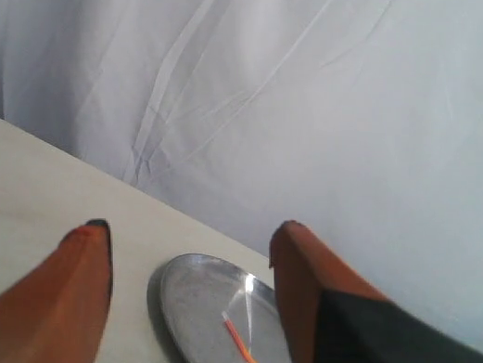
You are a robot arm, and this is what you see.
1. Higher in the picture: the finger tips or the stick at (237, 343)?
In the picture, the finger tips appear higher than the stick at (237, 343).
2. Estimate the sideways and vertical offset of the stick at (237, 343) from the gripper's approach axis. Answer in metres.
You'd move 0.046 metres to the right and 0.307 metres down.
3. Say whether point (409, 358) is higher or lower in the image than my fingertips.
Point (409, 358) is lower in the image.
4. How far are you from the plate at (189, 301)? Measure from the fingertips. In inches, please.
16.0 inches, roughly.
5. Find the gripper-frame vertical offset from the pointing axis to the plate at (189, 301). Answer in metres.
It's 0.275 metres down in the gripper's frame.
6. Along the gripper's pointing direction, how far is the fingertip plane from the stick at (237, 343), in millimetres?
274 millimetres in the pointing direction.
